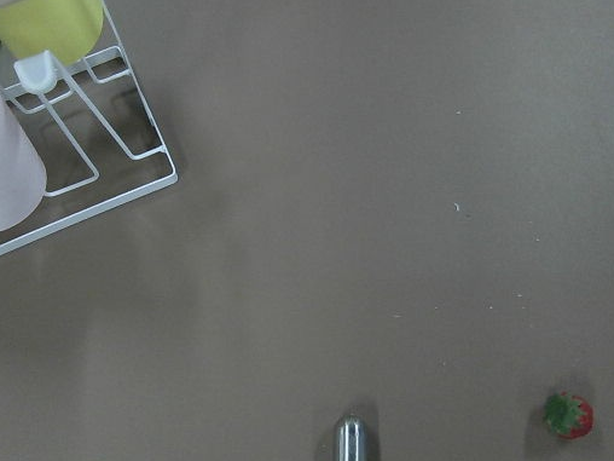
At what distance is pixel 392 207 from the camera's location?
1.528ft

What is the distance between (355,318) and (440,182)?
0.450 feet

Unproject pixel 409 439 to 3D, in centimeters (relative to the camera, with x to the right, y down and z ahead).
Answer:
(7.4, 15.2, 41.0)

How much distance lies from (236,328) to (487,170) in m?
0.248

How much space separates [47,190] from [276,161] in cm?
18.8

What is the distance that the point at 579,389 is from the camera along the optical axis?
1.412 ft

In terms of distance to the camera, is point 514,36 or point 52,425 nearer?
point 52,425

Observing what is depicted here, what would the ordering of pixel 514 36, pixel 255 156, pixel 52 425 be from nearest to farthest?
1. pixel 52 425
2. pixel 255 156
3. pixel 514 36

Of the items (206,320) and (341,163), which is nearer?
(206,320)

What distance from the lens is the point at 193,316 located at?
0.425 metres

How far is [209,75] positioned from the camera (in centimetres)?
49.2

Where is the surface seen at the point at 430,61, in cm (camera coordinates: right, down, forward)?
(11.0, -15.1, 51.2)

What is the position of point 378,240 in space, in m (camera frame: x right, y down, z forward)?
(0.058, 0.008, 0.456)

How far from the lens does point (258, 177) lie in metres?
0.466

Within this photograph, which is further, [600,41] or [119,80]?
[600,41]

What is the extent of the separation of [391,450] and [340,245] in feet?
0.519

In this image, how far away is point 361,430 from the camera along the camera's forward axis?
1.307ft

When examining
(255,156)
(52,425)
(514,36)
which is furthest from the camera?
(514,36)

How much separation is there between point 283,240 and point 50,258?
184 millimetres

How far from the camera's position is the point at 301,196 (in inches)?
18.23

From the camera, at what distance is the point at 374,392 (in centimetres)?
41.8

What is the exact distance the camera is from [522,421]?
42.0 centimetres

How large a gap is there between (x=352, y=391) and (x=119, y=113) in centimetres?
29.8
